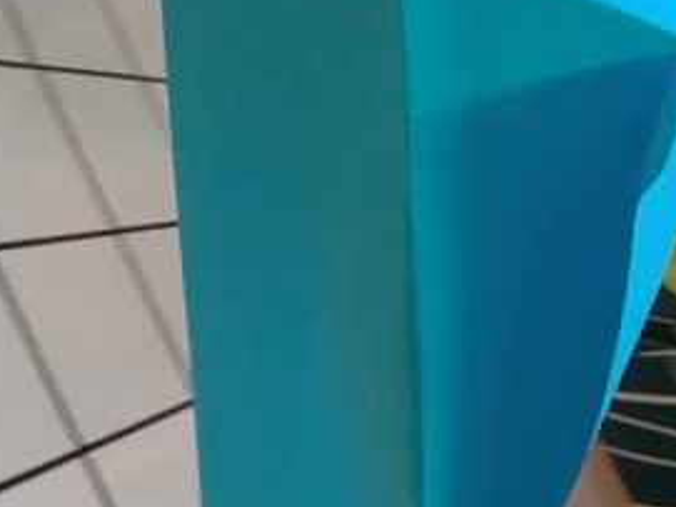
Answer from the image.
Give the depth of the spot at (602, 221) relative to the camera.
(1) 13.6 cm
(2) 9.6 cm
1
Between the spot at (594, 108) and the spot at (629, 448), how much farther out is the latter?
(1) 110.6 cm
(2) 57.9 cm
2
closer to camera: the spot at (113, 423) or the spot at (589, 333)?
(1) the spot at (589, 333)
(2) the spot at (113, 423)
1
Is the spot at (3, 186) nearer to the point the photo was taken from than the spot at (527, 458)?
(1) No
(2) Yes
1
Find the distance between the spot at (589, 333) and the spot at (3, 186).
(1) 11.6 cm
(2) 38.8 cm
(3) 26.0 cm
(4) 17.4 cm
2
